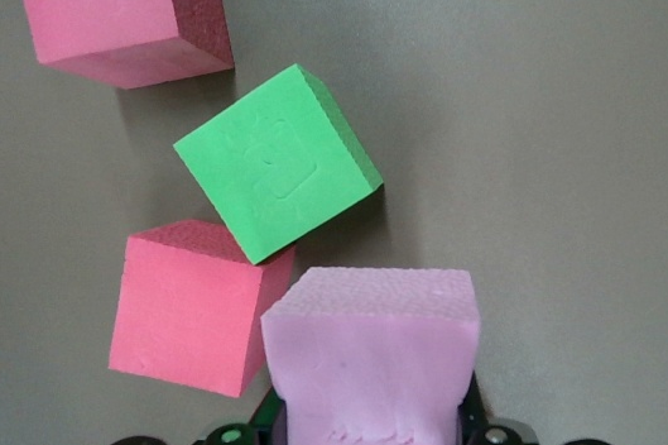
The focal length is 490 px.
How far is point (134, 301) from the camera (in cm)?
21.0
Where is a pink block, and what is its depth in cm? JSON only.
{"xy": [371, 360], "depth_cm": 13.2}
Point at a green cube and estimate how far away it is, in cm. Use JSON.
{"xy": [278, 164], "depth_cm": 20.0}
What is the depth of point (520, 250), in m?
0.27
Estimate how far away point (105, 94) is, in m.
0.26
